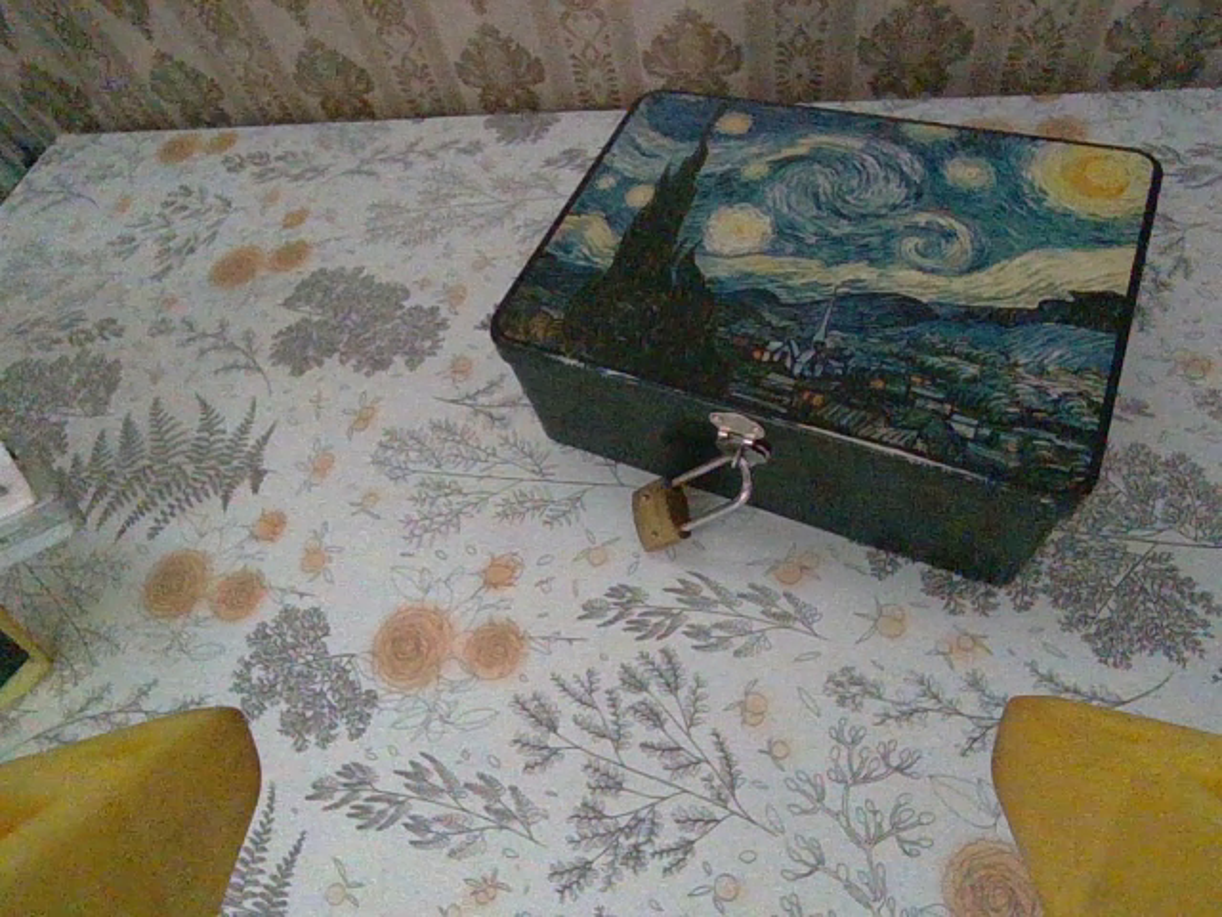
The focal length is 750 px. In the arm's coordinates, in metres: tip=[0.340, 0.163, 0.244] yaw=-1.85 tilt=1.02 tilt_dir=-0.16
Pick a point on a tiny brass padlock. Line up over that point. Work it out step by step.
Tiny brass padlock: pixel (663, 520)
Spot straight below the gripper: (740, 867)
Gap right in the picture ≈ -0.019 m
Gap up in the picture ≈ 0.137 m
Picture right, in the arm's axes = (cos(yaw), sin(yaw)) = (cos(-1.85), sin(-1.85)) = (-0.276, -0.961)
Picture up, in the arm's axes = (-sin(yaw), cos(yaw)) = (0.961, -0.276)
Move = gap right × picture right + gap up × picture up = -0.019 × (-0.276, -0.961) + 0.137 × (0.961, -0.276) = (0.137, -0.020) m
New position = tip + move = (0.340, 0.163) + (0.137, -0.020) = (0.477, 0.143) m
Distance to move = √(0.137² + (-0.020)²) = 0.138 m
Lined up to begin with (within 0.02 m)? 0.138 ≥ 0.02, so no
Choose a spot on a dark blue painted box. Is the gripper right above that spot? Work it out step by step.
Dark blue painted box: pixel (905, 295)
Spot straight below the gripper: (740, 867)
Gap right in the picture ≈ 0.092 m
Gap up in the picture ≈ 0.192 m
Picture right, in the arm's axes = (cos(yaw), sin(yaw)) = (cos(-1.85), sin(-1.85)) = (-0.276, -0.961)
Picture up, in the arm's axes = (-sin(yaw), cos(yaw)) = (0.961, -0.276)
Move = gap right × picture right + gap up × picture up = 0.092 × (-0.276, -0.961) + 0.192 × (0.961, -0.276) = (0.159, -0.141) m
New position = tip + move = (0.340, 0.163) + (0.159, -0.141) = (0.499, 0.022) m
Distance to move = √(0.159² + (-0.141)²) = 0.213 m
Lined up (within 0.02 m)? 0.213 ≥ 0.02, so no
